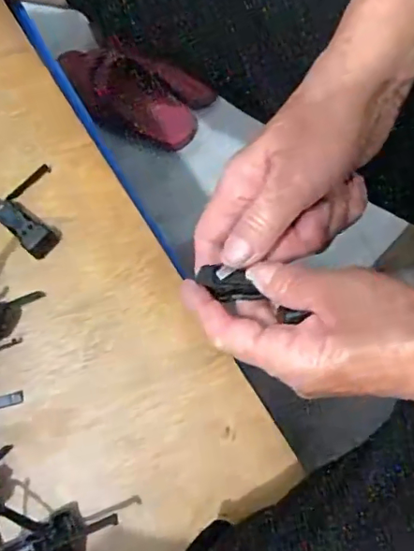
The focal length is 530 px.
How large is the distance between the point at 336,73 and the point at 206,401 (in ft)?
0.659

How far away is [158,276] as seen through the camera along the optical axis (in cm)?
34.9

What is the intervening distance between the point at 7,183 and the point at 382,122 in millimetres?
253

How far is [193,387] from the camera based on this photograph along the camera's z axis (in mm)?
330

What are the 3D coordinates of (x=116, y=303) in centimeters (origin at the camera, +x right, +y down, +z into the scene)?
(-5.9, 1.8, 34.4)

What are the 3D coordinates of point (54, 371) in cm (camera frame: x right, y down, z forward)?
(-9.5, 6.0, 33.2)

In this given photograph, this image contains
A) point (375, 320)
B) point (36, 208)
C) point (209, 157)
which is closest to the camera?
point (375, 320)

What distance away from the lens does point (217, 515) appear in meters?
0.306

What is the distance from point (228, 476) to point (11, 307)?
17.3 cm

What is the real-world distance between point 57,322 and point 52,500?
106 mm

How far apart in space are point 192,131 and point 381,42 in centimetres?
49.0

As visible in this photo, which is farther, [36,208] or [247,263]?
[36,208]

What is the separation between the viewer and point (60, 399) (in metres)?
0.327

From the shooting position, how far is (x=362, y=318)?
0.767ft

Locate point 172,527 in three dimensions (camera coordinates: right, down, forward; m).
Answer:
(-0.020, 0.145, 0.307)

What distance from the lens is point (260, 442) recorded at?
12.57 inches

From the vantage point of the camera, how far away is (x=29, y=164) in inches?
14.79

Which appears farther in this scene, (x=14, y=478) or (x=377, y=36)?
(x=14, y=478)

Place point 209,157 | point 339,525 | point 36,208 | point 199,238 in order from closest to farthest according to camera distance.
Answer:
1. point 339,525
2. point 199,238
3. point 36,208
4. point 209,157

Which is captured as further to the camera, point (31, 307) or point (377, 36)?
point (31, 307)

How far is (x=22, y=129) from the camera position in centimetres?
38.2

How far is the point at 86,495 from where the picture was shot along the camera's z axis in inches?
12.28

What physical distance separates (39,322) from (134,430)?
0.303ft
